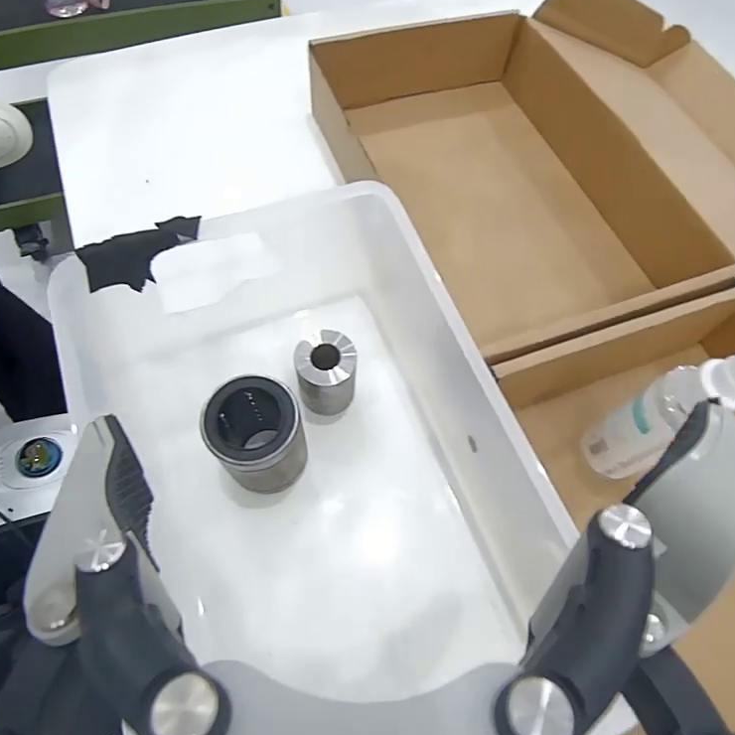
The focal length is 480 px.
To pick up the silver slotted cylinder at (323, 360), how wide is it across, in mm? My estimate is 35 mm.
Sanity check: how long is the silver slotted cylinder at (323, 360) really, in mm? 56 mm end to end.
